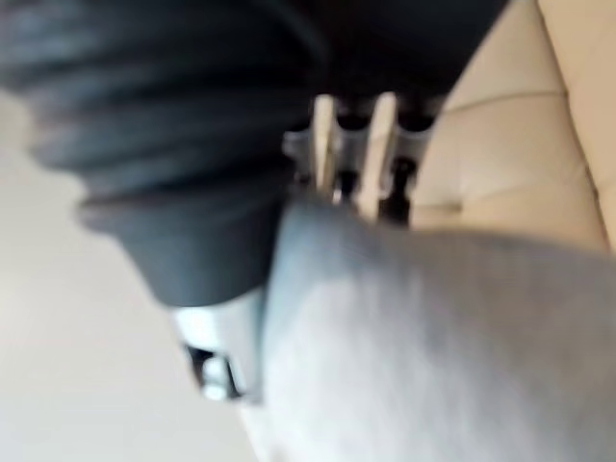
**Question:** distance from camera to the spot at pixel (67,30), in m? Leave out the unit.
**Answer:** 0.04

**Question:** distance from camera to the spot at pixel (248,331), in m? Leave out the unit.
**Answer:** 0.08

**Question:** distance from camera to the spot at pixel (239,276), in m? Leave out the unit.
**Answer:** 0.07

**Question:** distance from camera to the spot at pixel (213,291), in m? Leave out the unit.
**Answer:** 0.08

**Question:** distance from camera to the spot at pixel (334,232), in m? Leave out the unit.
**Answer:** 0.07

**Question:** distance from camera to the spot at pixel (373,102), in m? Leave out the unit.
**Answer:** 0.09

